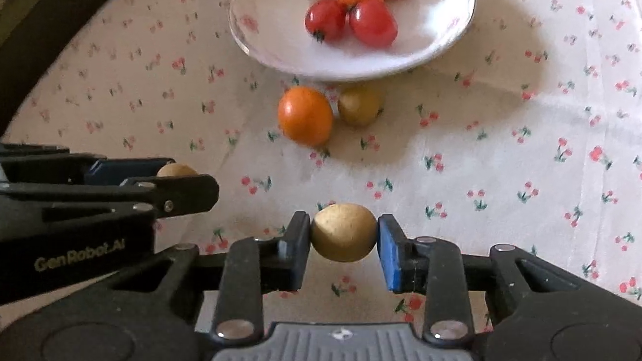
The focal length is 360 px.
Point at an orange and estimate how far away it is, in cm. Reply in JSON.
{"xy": [304, 108], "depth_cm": 20.7}
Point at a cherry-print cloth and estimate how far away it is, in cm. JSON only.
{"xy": [545, 136], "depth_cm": 21.2}
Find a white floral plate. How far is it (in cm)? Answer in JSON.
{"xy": [269, 9], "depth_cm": 28.0}
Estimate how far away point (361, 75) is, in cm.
20.6
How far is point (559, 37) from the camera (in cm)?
25.3
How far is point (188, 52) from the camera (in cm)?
28.2
